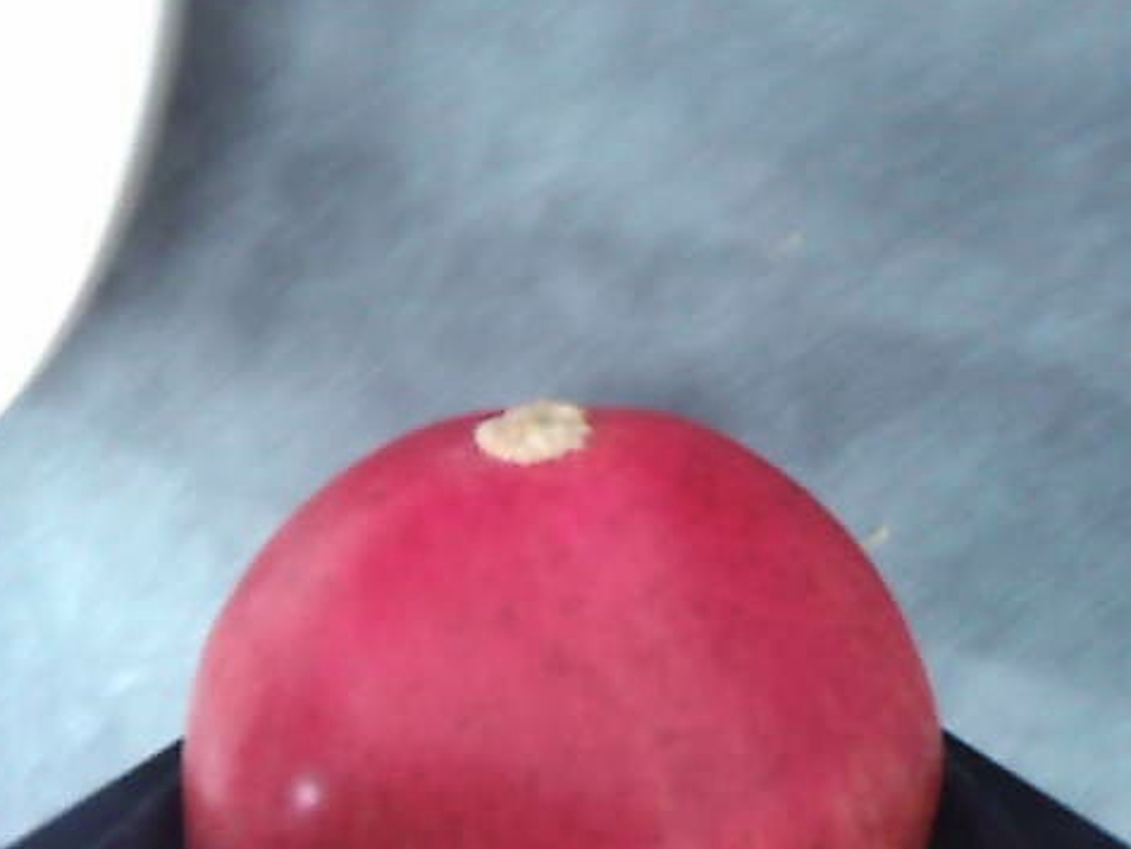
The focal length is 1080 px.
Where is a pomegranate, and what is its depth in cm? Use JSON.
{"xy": [564, 742], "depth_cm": 8.1}
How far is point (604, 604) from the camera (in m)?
0.085
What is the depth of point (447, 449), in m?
0.101
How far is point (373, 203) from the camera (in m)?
0.143
